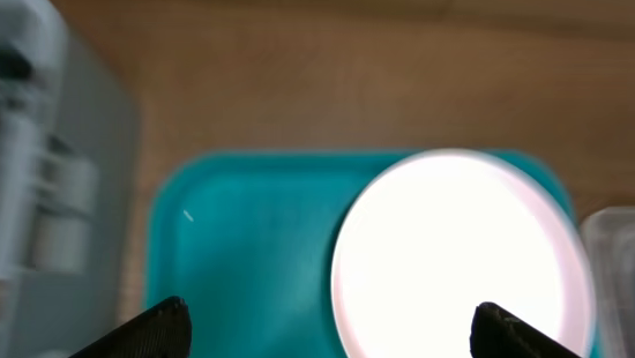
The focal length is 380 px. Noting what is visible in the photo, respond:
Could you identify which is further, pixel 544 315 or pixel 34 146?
pixel 544 315

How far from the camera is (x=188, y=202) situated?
10.04 inches

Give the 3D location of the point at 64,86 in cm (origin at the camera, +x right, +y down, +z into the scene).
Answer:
(-12.2, -4.5, 18.5)

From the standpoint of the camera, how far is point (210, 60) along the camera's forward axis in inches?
11.43

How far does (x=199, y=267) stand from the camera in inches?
9.67

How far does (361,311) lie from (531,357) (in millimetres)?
188

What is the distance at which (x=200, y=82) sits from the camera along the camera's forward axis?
0.284m

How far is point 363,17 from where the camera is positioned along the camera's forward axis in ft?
1.053

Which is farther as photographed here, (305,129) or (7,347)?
(305,129)

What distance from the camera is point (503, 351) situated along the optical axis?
0.077 metres

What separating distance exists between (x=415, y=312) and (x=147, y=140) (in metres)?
0.221

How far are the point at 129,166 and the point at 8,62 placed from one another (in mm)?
94

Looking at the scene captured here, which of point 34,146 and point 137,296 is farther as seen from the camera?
point 137,296

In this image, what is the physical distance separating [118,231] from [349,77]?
199mm

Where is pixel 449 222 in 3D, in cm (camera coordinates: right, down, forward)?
(9.7, 3.2, 27.2)

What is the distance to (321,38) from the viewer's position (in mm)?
309

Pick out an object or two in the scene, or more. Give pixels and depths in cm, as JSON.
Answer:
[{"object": "round pale plate", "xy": [464, 269], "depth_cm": 26.4}]

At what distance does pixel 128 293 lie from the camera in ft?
0.764
